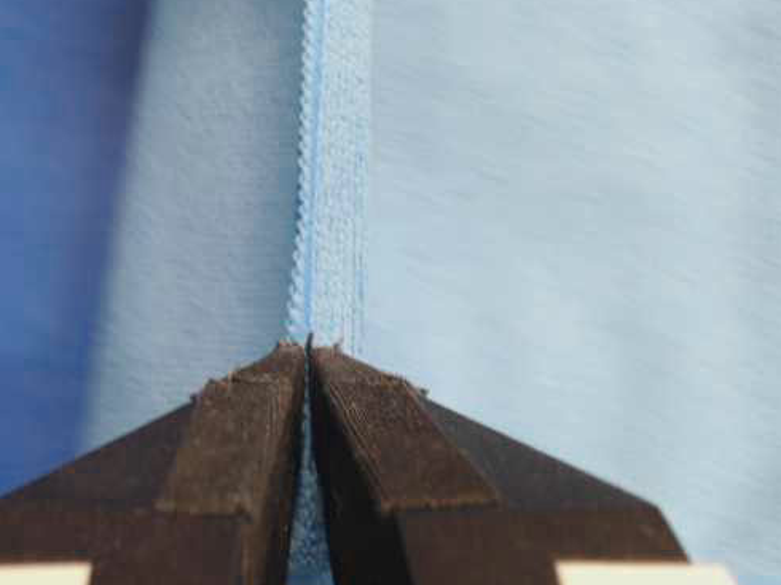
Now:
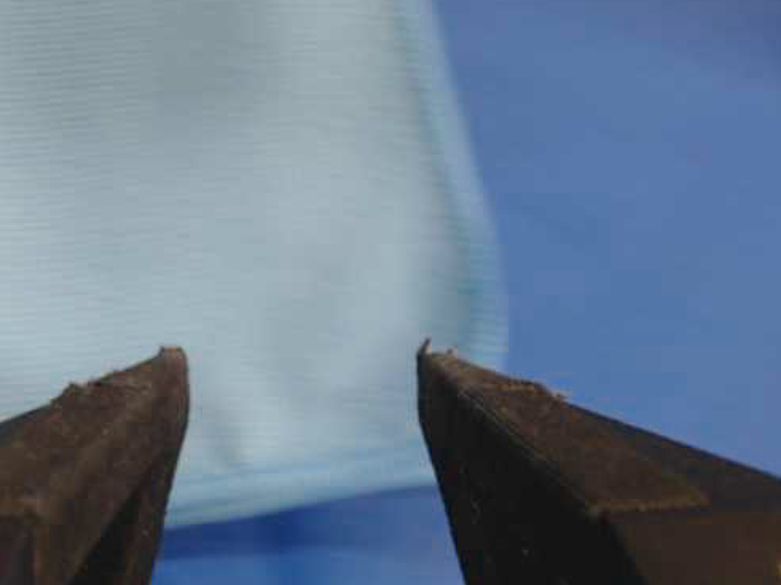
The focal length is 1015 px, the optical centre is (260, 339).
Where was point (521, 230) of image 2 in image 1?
out of view
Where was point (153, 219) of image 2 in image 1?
[702, 287]
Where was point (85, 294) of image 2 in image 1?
[634, 349]
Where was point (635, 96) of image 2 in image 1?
out of view
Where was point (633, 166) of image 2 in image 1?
out of view
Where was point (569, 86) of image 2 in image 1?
out of view
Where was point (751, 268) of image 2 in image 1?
out of view
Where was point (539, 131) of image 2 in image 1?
out of view
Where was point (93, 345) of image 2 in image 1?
[641, 400]
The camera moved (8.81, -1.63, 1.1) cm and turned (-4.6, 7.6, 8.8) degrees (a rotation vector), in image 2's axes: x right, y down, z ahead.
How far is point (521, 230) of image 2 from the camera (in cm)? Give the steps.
In image 1: out of view, so can't triangulate
Depth by eye ≈ 24.0 cm
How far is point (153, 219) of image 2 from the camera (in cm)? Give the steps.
In image 1: (702, 287)
Lens distortion: small
Corrected for the turn = (702, 287) rotated by (4.6, -7.6, -8.8) degrees = (535, 155)
Disparity in x = 535 - 153 = 382 px
Pixels from centre = 535 - 260 = 275 px
Depth = (focal length · move right - pixels from centre · move ahead) / disparity = (1015 · 8.81 - 275 · 1.1) / 382 = (8942.15 - 302.5) / 382 = 8639.65 / 382 = 22.6 cm
